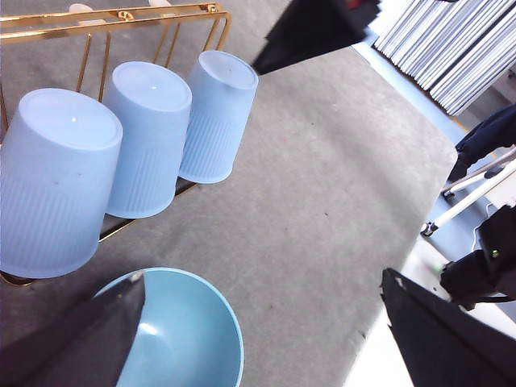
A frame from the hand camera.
Along the tool axis, the cup at x=149, y=97 sits beyond the tool tip by 16.0 cm.
In the gripper's camera frame, the direction toward the cup at x=149, y=97 is up.
